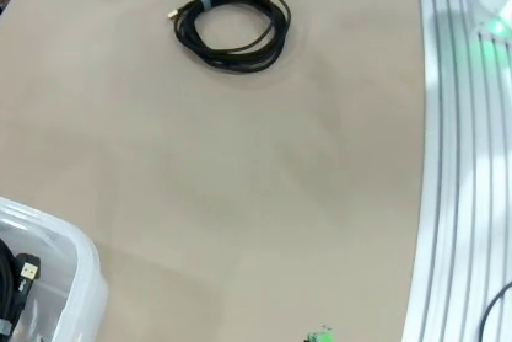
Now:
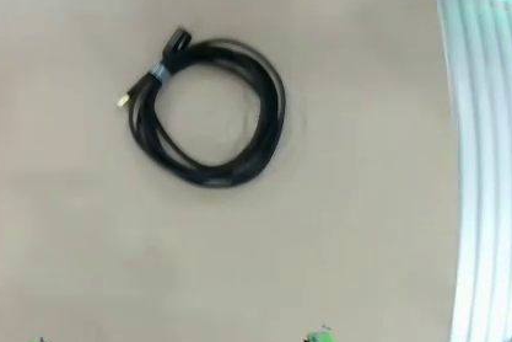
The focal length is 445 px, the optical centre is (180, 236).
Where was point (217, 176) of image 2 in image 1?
[233, 62]
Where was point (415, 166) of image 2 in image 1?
[390, 83]
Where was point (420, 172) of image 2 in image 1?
[394, 88]
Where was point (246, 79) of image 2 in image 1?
[265, 14]
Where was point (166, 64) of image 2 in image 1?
out of view
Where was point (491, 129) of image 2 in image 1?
[471, 120]
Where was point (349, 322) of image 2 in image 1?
[328, 182]
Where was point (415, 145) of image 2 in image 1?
[390, 71]
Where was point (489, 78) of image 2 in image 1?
[470, 84]
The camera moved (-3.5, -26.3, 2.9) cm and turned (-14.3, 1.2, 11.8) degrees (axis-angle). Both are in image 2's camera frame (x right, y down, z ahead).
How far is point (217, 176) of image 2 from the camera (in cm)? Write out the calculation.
Match in image 1: (233, 62)
Lens distortion: too large to triangulate
Estimated depth ≈ 38.5 cm
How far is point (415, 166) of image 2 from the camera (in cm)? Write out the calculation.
Match in image 1: (390, 83)
Lens distortion: too large to triangulate
Estimated depth ≈ 36.7 cm
